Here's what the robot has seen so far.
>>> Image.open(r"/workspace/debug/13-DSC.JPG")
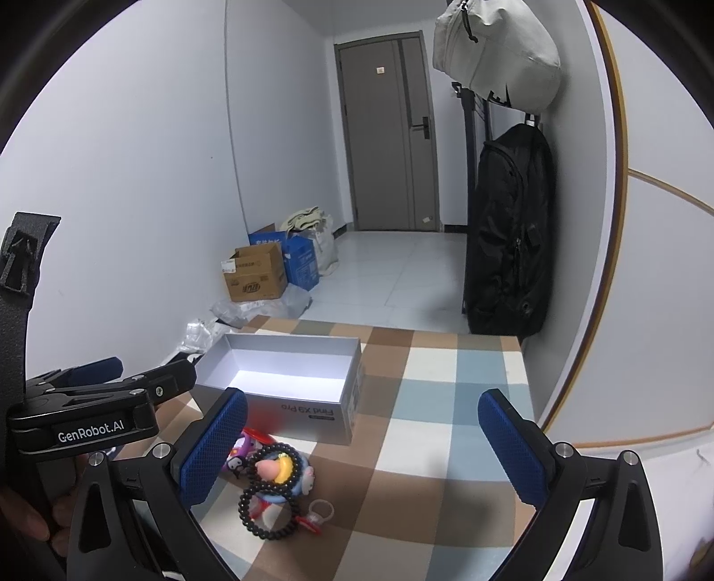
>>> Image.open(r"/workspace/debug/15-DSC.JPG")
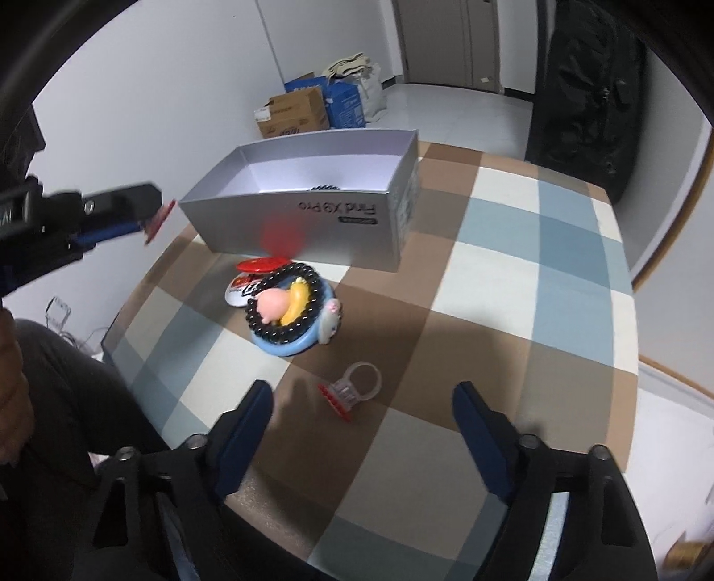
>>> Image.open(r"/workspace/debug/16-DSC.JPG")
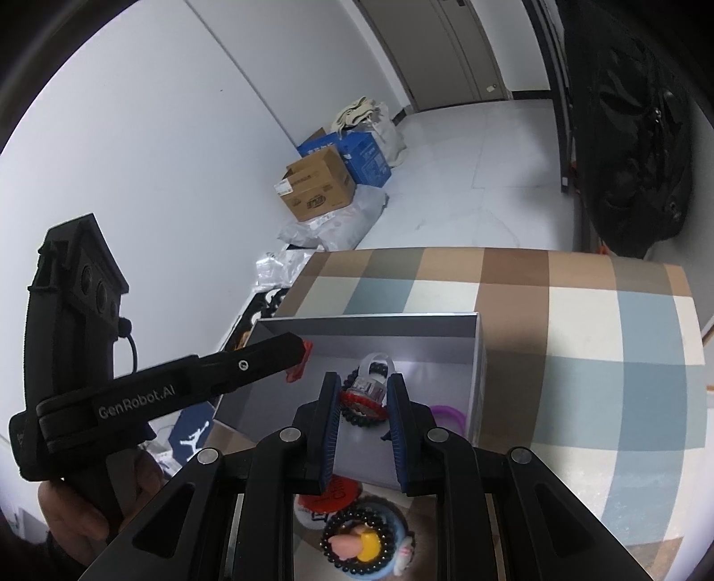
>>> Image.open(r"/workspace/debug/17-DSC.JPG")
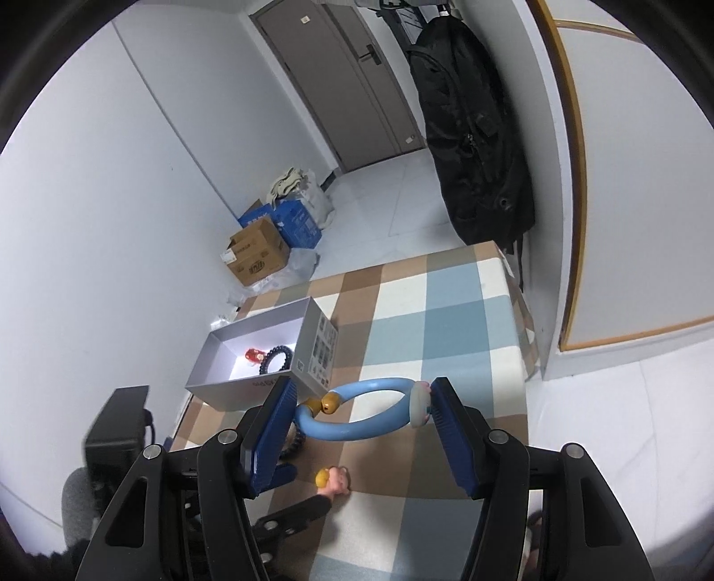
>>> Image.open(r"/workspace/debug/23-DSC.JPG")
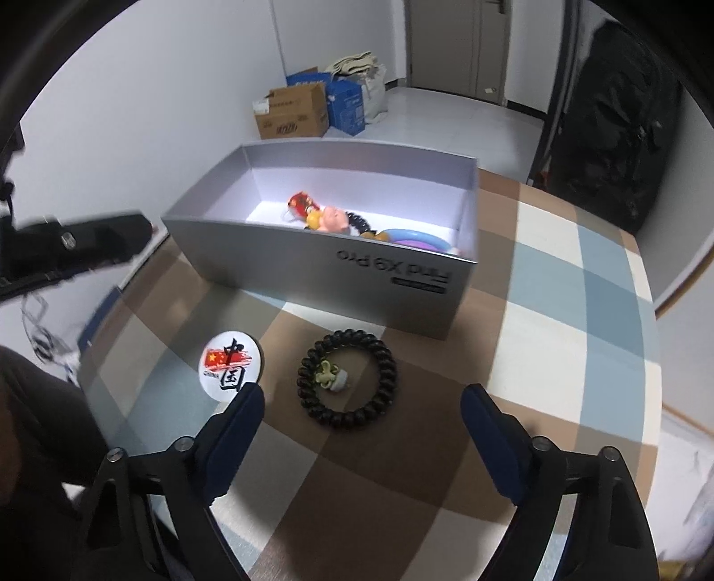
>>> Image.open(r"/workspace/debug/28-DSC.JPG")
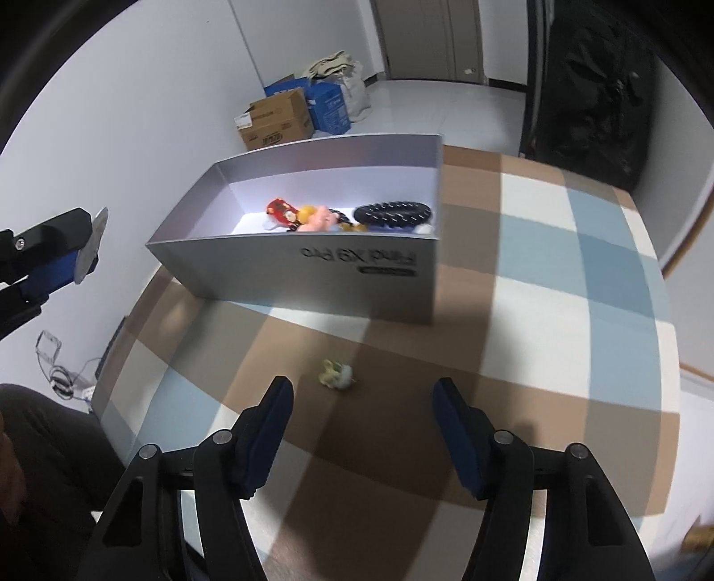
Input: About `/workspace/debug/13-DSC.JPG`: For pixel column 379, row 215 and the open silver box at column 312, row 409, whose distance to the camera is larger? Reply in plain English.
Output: Pixel column 379, row 215 sits farther back.
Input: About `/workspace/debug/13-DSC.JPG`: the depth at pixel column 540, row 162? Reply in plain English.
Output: Around 0.353 m.
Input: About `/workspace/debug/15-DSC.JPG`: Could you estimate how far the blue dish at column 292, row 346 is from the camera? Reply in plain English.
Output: Approximately 0.150 m.
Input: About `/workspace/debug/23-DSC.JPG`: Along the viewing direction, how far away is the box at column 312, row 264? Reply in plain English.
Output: Depth: 0.125 m.
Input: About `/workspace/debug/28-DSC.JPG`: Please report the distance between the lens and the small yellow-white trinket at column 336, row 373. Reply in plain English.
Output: It's roughly 0.130 m from the lens.
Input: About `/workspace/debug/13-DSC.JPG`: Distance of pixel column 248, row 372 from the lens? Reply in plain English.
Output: Pixel column 248, row 372 sits about 0.346 m away.
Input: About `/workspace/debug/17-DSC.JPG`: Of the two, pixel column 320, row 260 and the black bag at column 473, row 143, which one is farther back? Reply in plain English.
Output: Probably pixel column 320, row 260.
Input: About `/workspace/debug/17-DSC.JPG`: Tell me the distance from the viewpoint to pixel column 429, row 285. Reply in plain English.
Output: Estimated at 0.314 m.
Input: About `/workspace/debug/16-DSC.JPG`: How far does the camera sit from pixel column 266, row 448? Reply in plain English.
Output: 0.069 m, roughly.
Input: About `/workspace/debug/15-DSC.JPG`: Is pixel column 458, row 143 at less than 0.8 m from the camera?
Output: no
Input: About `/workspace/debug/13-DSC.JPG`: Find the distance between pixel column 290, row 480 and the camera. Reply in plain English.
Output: About 0.193 m.
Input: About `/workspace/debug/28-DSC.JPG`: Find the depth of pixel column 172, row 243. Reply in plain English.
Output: Estimated at 0.129 m.
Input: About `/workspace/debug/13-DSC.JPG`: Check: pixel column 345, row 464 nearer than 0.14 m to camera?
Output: no
